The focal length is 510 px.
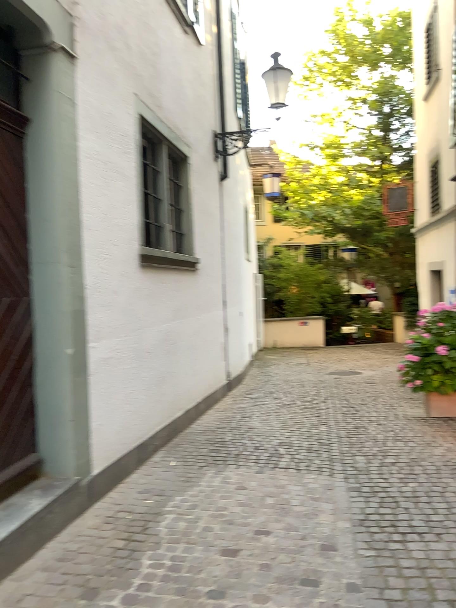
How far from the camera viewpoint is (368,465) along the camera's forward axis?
4105mm

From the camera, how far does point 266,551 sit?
270cm

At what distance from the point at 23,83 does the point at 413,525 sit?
354 cm

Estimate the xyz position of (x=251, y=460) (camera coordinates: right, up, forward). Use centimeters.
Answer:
(21, -137, 427)

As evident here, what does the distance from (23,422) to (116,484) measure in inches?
36.1

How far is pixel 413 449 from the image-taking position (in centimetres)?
452

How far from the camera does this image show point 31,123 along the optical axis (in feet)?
10.2

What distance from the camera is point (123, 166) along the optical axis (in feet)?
13.9

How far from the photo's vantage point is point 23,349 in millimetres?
3135

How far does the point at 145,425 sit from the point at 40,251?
2.04 meters

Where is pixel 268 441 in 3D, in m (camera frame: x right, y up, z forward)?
(0.39, -1.37, 4.83)

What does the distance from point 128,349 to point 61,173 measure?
160cm

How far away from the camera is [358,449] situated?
457cm

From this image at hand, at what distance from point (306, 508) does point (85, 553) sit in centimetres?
139

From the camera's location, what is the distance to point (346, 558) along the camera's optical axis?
8.65 feet

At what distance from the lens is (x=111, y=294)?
12.9ft

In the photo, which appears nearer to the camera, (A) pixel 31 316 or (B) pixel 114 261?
(A) pixel 31 316

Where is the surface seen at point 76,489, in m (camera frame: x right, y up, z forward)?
(-0.96, -1.22, 3.22)

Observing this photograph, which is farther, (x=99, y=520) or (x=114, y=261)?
(x=114, y=261)

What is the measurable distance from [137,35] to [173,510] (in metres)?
4.10
